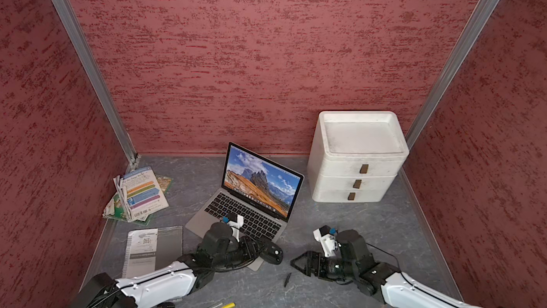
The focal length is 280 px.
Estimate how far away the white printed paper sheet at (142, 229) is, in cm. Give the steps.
Opposite edges: (128, 230), (157, 228)
Real span ~ 9.7 cm
Apparent span = sqrt((157 - 128)**2 + (230 - 228)**2) = 29 px
Distance = focal length * real span / apparent span = 280 * 9.7 / 29 = 93.7 cm
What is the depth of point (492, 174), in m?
0.795
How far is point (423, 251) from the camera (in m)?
0.954
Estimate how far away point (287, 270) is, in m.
0.909
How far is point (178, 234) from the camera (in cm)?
97.4
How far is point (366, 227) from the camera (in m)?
1.017
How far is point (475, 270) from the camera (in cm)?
85.4
